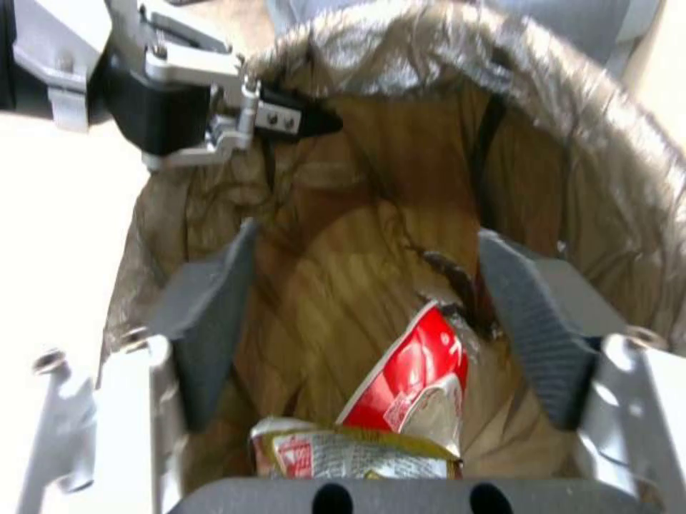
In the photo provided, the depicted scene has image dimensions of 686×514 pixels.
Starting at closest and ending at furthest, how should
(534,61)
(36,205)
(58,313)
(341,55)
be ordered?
(534,61)
(341,55)
(58,313)
(36,205)

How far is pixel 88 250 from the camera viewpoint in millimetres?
797

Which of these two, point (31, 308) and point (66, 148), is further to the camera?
point (66, 148)

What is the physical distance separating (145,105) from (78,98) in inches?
1.01

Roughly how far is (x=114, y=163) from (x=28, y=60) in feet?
3.348

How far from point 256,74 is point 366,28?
59 millimetres

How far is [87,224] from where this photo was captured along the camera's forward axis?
33.49 inches

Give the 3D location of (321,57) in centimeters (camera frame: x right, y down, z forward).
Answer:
(-1.2, -7.7, 17.8)

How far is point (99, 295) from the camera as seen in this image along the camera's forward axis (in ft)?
2.340

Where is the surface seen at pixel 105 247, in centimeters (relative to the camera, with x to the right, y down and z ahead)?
(-55.3, -1.8, 79.9)

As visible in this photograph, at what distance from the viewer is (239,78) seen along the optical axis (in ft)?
0.545

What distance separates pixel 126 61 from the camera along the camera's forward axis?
0.467ft

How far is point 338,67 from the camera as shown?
0.587 feet

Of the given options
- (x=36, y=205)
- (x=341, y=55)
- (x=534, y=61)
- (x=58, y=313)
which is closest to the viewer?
(x=534, y=61)

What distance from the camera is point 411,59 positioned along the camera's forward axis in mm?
170

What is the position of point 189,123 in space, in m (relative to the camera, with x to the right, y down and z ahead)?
(-0.072, -0.046, 0.160)

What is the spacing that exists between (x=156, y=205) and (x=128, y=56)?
0.189ft

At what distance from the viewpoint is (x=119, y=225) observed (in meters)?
0.836

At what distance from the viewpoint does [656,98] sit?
848 mm

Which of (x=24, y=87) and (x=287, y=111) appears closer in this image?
(x=24, y=87)

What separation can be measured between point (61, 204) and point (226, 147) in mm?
996

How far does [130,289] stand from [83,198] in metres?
0.946

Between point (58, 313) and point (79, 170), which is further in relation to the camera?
point (79, 170)
